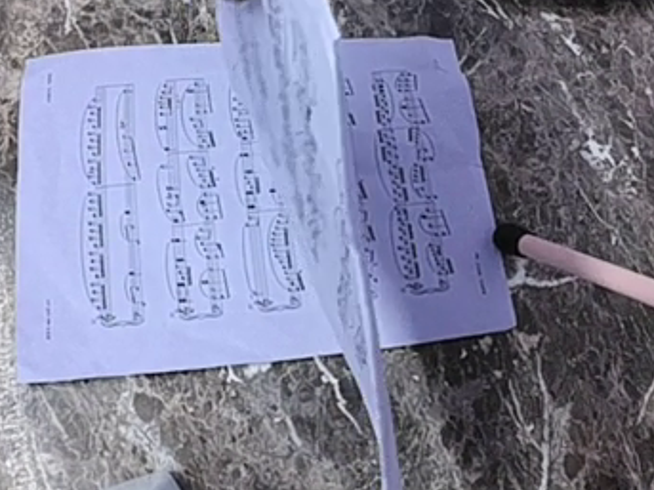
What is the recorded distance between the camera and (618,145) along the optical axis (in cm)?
44.3

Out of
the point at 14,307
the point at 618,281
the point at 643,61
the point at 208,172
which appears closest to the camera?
the point at 618,281

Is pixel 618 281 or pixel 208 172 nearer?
pixel 618 281

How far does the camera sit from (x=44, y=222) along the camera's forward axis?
0.36m

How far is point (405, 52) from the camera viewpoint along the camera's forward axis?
43.4cm

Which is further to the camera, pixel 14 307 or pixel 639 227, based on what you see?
pixel 639 227

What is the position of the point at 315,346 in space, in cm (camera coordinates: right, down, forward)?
(-0.7, 5.7, 36.9)

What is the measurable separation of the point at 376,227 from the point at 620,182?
188 millimetres

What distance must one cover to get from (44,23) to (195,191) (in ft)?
0.54

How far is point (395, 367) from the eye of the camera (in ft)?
1.23

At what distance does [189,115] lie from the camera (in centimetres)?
39.6

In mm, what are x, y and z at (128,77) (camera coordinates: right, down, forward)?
(-128, -106, 396)

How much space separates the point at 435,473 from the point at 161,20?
337mm

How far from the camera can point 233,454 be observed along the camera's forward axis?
0.35 metres

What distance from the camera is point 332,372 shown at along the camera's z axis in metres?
0.37

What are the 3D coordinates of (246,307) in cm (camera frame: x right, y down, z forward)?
(-4.6, 3.6, 37.0)

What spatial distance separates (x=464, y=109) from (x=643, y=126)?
0.499 ft

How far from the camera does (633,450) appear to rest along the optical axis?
1.251ft

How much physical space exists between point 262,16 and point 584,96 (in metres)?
0.37

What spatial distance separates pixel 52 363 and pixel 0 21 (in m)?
0.23

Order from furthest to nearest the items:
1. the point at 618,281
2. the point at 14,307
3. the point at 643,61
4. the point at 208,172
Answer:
the point at 643,61 > the point at 208,172 > the point at 14,307 > the point at 618,281

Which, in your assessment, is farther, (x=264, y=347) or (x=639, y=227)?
(x=639, y=227)

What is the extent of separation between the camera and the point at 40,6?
1.320ft
